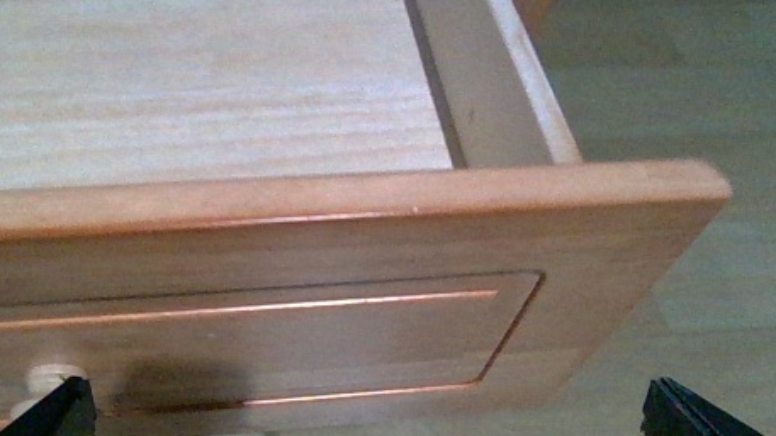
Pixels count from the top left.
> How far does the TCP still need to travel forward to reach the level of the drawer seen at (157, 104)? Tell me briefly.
Still 25.1cm.
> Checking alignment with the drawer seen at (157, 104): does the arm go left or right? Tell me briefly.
Left, judging by the image.
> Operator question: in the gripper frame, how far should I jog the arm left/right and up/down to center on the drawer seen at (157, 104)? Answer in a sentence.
Go 8.4cm left and 3.4cm down.
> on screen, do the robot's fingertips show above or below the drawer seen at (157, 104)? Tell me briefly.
The robot's fingertips appear below the drawer seen at (157, 104) in the image.
